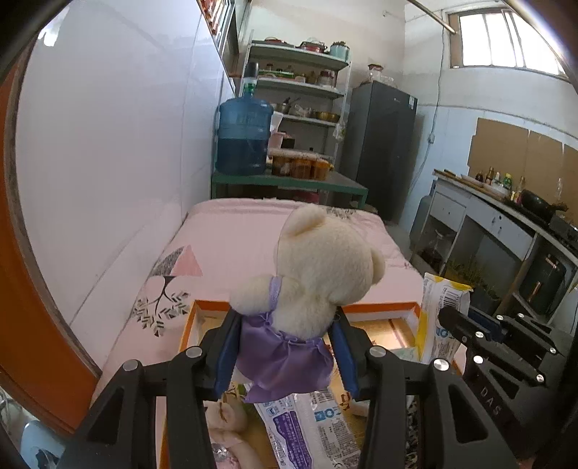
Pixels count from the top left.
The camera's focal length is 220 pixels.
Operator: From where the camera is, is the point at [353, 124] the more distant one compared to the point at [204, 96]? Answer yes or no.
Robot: yes
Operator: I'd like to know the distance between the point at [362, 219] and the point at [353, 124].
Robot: 185.9 centimetres
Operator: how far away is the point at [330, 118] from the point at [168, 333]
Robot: 220.1 centimetres
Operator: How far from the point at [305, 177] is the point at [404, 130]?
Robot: 154.9 centimetres
